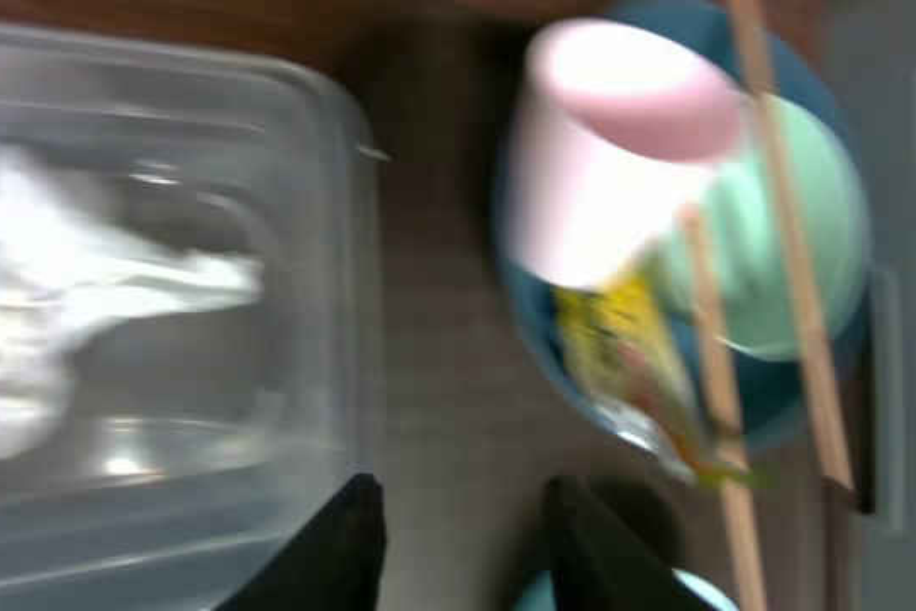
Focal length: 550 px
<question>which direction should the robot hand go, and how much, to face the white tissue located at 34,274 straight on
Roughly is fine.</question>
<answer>left: 130mm, up: 7mm</answer>
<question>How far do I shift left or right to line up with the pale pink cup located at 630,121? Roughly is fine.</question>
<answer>right: 59mm</answer>
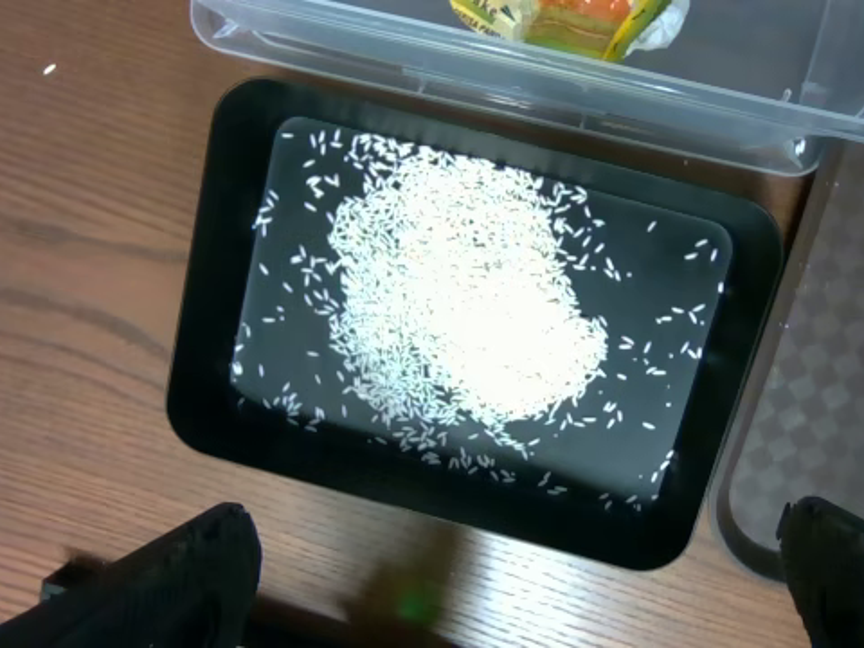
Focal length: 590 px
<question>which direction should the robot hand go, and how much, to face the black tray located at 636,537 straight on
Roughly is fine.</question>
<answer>right: 66mm, down: 168mm</answer>
